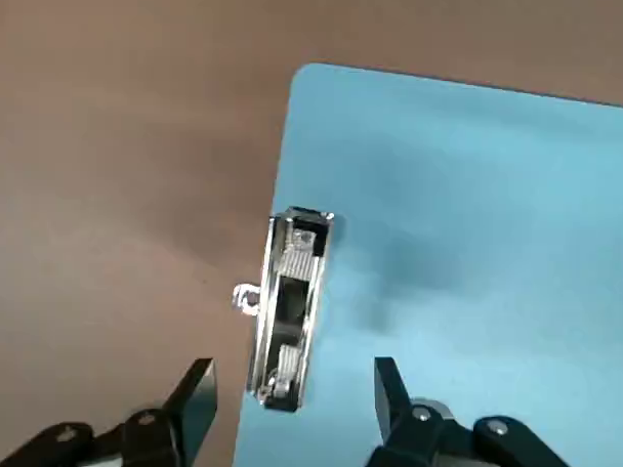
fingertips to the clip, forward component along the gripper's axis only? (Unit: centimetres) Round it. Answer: Approximately 2 cm.
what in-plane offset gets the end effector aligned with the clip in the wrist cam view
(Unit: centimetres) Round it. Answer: Translate 0 cm to the left and 2 cm up.
